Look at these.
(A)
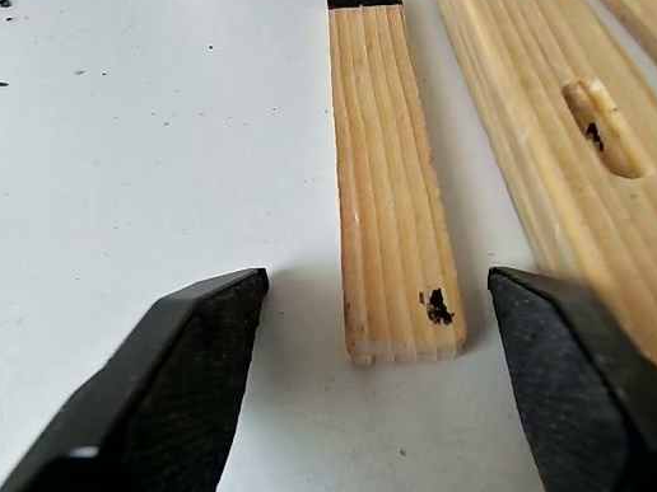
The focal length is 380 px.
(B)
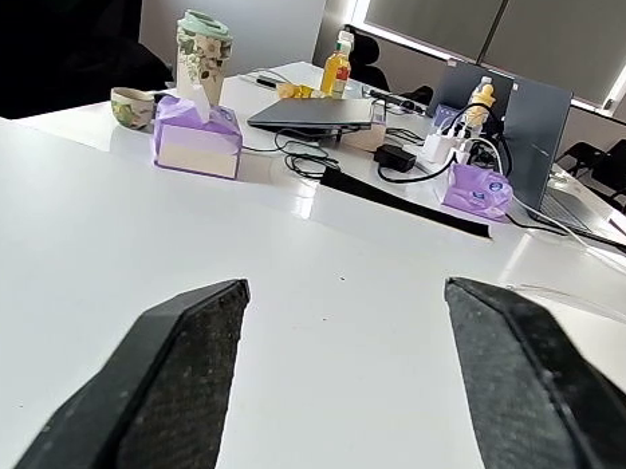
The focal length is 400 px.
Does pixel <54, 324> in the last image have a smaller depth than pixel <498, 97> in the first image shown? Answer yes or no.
no

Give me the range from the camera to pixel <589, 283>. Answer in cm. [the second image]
57.9 cm

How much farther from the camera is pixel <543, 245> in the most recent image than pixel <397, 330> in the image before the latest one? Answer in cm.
58.7 cm

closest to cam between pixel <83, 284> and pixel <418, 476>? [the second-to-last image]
pixel <418, 476>

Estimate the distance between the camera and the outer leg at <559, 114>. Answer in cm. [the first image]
9.3 cm

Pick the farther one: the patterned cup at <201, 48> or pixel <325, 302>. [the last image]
the patterned cup at <201, 48>

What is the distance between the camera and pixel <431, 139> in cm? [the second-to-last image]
11.6 cm

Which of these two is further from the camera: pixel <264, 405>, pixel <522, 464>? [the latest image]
pixel <264, 405>

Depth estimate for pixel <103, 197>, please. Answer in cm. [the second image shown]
41.2 cm

